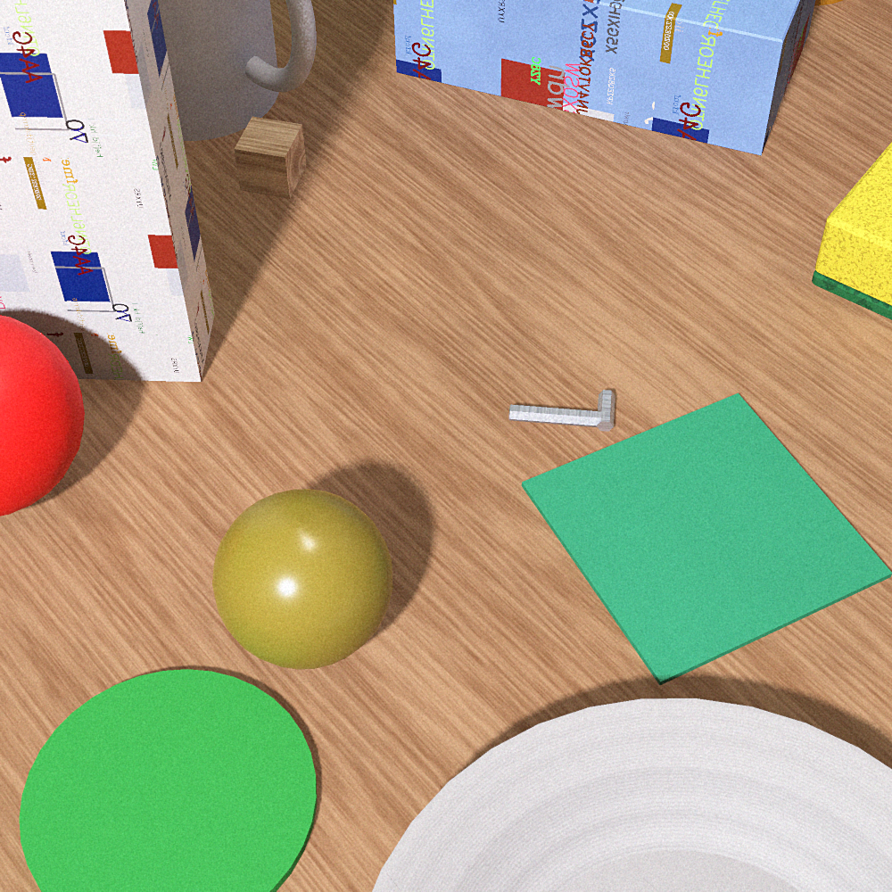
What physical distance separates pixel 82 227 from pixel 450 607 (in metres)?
0.179

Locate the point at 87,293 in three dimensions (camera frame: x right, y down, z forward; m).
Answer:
(-0.127, -0.054, 0.531)

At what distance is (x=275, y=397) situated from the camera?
22.05 inches

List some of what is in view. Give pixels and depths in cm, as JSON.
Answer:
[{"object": "coaster", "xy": [170, 790], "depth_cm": 45.2}, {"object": "tile", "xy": [703, 536], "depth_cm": 51.4}]

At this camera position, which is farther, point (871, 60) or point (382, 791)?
point (871, 60)

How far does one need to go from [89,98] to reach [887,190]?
0.304 m

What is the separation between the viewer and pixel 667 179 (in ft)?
2.092

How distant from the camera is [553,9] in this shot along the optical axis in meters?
0.630

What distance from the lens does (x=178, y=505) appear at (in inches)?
20.78

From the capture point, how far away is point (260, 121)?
0.630 m

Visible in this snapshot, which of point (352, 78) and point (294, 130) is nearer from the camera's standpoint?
point (294, 130)

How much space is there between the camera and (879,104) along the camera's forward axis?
669mm

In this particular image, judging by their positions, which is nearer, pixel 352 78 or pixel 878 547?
pixel 878 547

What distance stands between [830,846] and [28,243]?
325mm

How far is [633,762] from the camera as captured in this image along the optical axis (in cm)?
44.5

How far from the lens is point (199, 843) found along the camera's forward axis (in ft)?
1.448

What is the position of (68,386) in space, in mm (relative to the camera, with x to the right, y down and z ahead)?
(-127, -20, 504)

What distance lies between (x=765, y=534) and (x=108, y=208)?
0.817ft
